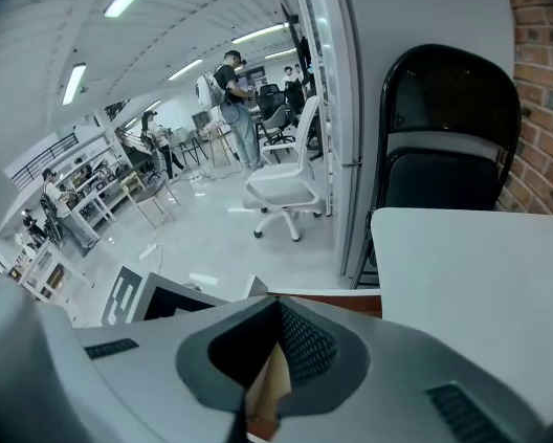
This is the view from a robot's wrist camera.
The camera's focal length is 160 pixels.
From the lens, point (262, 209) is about 151.8 centimeters away.
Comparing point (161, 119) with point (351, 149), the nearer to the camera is point (351, 149).
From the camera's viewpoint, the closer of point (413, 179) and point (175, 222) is point (413, 179).
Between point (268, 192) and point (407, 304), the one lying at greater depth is point (268, 192).
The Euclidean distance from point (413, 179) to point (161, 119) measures 533.7 centimeters.
